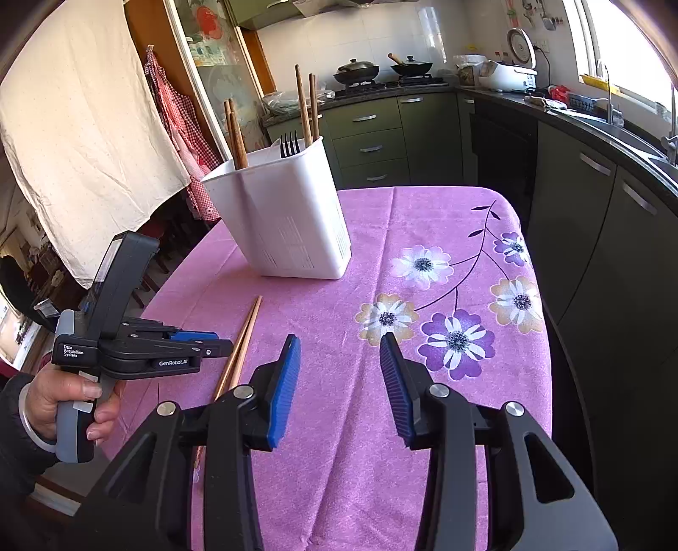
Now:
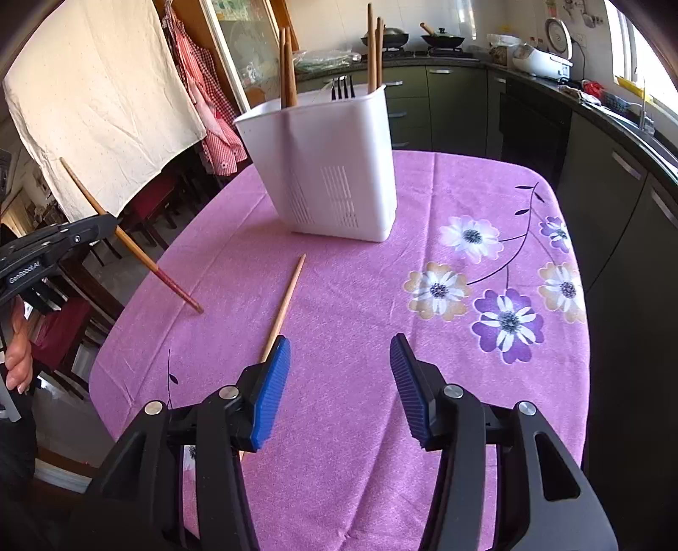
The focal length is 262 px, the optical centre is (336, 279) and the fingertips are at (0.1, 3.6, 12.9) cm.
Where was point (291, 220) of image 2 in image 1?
[259, 265]
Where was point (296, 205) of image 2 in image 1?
[260, 252]
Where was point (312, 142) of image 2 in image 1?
[263, 198]
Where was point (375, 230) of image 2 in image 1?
[329, 269]
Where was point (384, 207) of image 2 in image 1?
[333, 248]
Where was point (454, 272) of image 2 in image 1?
[403, 300]
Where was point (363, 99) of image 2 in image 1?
[298, 156]
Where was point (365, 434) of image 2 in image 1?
[320, 449]
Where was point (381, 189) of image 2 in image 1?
[327, 233]
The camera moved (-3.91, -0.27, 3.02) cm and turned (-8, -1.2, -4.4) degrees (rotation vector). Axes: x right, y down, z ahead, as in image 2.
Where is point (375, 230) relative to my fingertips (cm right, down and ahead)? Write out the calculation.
In image 1: (329, 269)
Lens distortion: small
Corrected for the turn = (329, 269) rotated by (8, 1.2, 4.4) degrees = (337, 232)
Disparity in x = 337 - 375 = -38 px
Pixels from centre = 337 - 336 = 1 px
Depth = (focal length * move right - pixels from centre * move ahead) / disparity = (262 * (-3.91) - 1 * 3.02) / (-38) = (-1024.42 - 3.02) / (-38) = -1027.44 / (-38) = 27.0 cm
Right of the camera: about 4.1 cm
Down from the camera: about -5.2 cm
Offset = (right, down, depth) - fingertips = (4.1, -5.2, 27.0) - (0.1, 3.6, 12.9) = (4.0, -8.8, 14.1) cm
If I closed now, would that point be between the fingertips? no
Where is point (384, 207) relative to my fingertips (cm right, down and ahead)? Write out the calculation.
In image 1: (333, 248)
Lens distortion: small
Corrected for the turn = (333, 248) rotated by (8, 1.2, 4.4) degrees = (342, 210)
Disparity in x = 342 - 384 = -42 px
Pixels from centre = 342 - 336 = 6 px
Depth = (focal length * move right - pixels from centre * move ahead) / disparity = (262 * (-3.91) - 6 * 3.02) / (-42) = (-1024.42 - 18.12) / (-42) = -1042.54 / (-42) = 24.8 cm
Right of the camera: about 4.7 cm
Down from the camera: about -7.1 cm
Offset = (right, down, depth) - fingertips = (4.7, -7.1, 24.8) - (0.1, 3.6, 12.9) = (4.6, -10.7, 11.9) cm
If I closed now, would that point be between the fingertips? no
